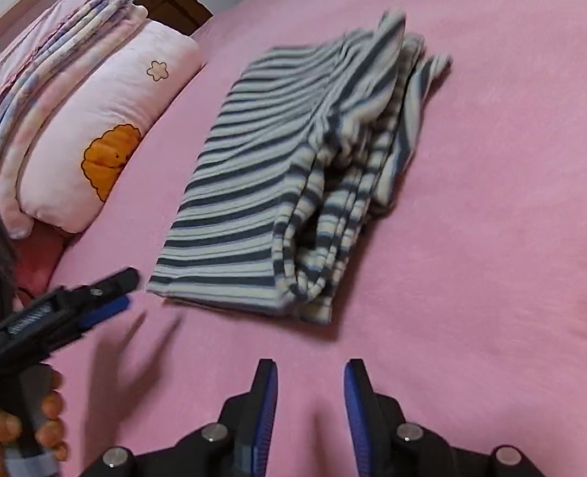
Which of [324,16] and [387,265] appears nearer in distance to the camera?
[387,265]

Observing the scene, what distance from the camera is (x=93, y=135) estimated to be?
0.61 meters

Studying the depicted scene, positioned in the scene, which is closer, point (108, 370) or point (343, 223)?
point (343, 223)

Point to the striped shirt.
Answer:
(286, 168)

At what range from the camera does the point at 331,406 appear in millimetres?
142

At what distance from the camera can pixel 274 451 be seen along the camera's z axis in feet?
0.48

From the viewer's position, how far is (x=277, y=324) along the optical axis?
189mm

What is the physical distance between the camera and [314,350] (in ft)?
0.54

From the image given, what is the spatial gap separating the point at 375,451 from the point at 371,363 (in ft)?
0.25

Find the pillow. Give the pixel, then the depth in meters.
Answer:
(112, 124), 0.638 meters

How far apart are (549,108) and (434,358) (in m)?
0.16

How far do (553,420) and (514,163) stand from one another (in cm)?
12.4

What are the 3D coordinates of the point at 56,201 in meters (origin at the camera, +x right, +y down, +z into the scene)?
(-0.499, -0.095, 0.571)

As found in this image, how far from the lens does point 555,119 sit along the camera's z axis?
136 mm

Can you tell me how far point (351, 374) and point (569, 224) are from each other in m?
0.12

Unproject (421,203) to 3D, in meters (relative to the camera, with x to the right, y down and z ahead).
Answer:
(0.067, -0.020, 0.167)

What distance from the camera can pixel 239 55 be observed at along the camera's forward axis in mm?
661

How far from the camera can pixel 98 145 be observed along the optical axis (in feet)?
2.03

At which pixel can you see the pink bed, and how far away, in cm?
(552, 178), 12.5 cm

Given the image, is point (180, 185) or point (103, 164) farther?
point (103, 164)
